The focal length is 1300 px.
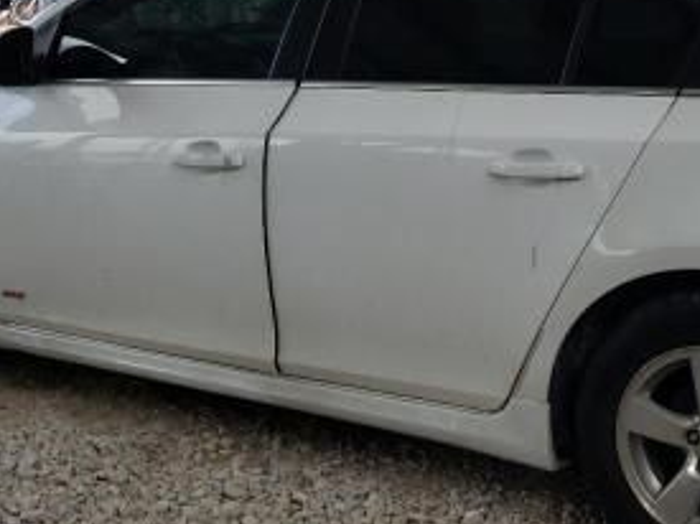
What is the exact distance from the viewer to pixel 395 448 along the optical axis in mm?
3857

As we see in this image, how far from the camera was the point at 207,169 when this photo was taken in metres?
3.55

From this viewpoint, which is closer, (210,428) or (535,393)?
(535,393)

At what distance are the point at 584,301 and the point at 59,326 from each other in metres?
1.83

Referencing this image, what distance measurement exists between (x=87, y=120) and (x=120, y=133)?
0.49 feet

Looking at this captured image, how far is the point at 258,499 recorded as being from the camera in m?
3.55

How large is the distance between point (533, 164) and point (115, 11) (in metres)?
1.53

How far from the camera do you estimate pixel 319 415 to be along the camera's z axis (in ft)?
12.8

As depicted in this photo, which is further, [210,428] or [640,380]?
[210,428]

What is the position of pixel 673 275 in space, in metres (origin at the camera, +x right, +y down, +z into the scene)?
(0.72, 0.03, 2.84)

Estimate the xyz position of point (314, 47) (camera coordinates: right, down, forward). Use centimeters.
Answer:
(-9, -57, 347)

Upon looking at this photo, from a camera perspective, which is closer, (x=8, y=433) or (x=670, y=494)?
(x=670, y=494)

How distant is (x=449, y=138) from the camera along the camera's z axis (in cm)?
313

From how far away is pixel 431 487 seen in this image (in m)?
3.60

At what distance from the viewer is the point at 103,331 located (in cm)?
398

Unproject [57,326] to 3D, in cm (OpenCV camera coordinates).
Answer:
(-89, 20, 411)

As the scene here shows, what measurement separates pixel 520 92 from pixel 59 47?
159cm

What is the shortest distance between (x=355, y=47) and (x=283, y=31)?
0.24 m

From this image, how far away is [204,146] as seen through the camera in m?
3.55

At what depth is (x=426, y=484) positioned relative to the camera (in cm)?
361

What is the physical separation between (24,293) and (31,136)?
0.50 meters
